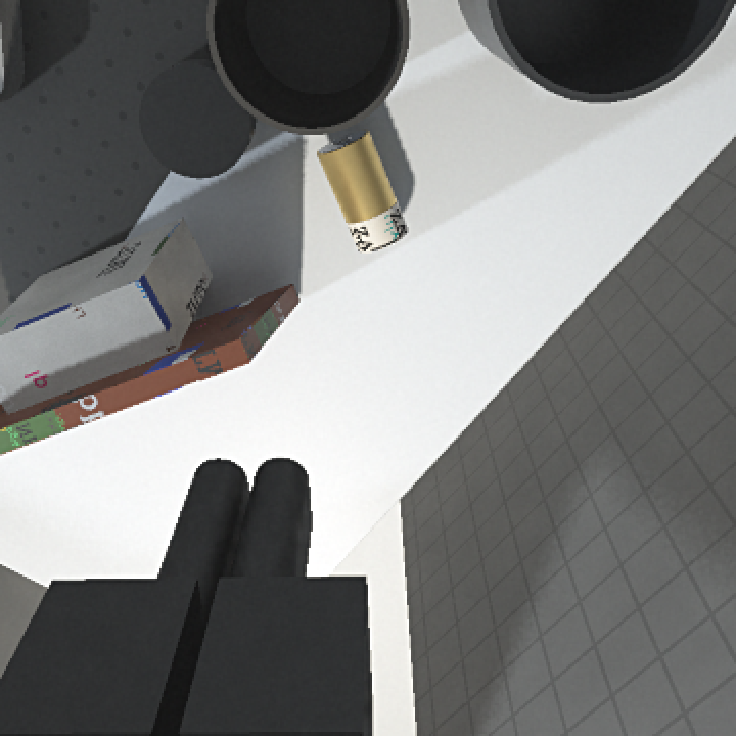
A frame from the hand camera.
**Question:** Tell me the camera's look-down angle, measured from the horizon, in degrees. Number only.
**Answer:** 63

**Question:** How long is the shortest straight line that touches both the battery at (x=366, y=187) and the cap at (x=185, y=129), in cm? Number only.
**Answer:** 3.0

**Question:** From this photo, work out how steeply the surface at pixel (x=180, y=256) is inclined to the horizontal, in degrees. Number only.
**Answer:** 90

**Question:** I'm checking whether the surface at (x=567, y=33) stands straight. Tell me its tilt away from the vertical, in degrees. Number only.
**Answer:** 90

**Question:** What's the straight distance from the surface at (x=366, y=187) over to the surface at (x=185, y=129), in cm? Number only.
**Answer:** 8.4

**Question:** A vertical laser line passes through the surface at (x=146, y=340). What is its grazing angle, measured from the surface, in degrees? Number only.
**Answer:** 90

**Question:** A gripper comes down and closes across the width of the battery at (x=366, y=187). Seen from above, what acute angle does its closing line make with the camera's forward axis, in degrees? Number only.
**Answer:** 68

